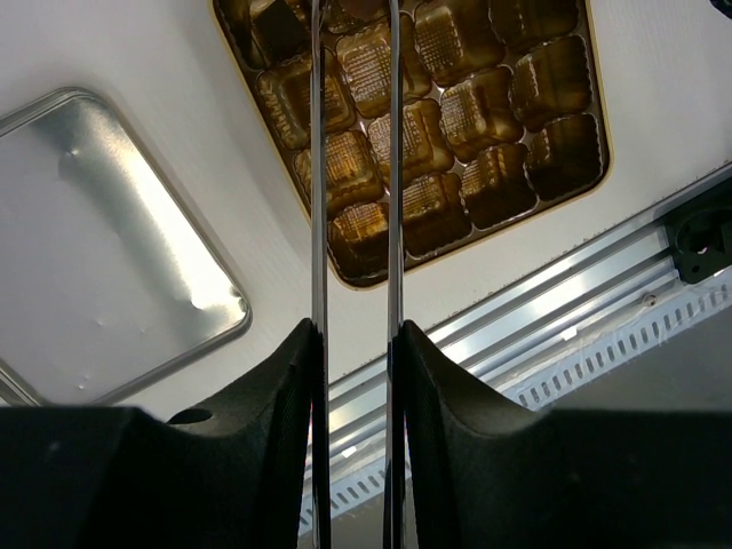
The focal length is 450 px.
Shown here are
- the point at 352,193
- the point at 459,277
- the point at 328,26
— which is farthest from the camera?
the point at 459,277

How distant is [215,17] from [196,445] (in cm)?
22.0

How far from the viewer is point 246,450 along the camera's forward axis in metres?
0.055

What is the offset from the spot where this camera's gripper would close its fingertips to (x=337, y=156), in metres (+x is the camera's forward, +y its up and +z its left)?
(0.122, 0.091, 0.014)

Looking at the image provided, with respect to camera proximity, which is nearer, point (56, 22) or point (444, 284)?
point (56, 22)

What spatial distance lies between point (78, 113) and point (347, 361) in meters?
0.245

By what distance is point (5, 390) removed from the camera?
32.0cm

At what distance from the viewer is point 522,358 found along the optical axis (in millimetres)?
384

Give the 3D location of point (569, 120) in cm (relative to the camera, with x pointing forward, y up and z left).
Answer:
(27.7, 9.7, -12.6)

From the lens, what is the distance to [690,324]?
1.304ft

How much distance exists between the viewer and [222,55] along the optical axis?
262 mm

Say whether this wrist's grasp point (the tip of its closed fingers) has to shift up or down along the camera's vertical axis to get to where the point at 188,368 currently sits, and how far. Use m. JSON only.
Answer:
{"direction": "down", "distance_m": 0.051}

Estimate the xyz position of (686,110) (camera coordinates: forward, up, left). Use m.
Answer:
(0.320, 0.120, -0.231)

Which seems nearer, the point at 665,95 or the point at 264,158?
the point at 264,158

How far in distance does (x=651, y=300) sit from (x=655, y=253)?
0.042m

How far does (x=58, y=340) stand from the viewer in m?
0.314

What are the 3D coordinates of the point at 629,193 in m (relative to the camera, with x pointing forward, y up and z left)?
(0.340, 0.064, -0.201)

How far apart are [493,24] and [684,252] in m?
0.247

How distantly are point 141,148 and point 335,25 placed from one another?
13.9cm

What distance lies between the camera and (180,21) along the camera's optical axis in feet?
0.827

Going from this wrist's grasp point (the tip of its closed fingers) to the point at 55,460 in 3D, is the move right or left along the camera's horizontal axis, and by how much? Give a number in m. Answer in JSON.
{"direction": "left", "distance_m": 0.019}

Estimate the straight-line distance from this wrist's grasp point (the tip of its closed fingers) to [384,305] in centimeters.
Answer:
19.6

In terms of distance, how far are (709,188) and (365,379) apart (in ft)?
1.024

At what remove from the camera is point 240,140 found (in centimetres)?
28.2

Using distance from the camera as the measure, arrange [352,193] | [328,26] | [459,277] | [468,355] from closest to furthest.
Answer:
[328,26] → [352,193] → [459,277] → [468,355]

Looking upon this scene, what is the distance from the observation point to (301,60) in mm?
251

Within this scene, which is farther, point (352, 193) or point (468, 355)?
point (468, 355)
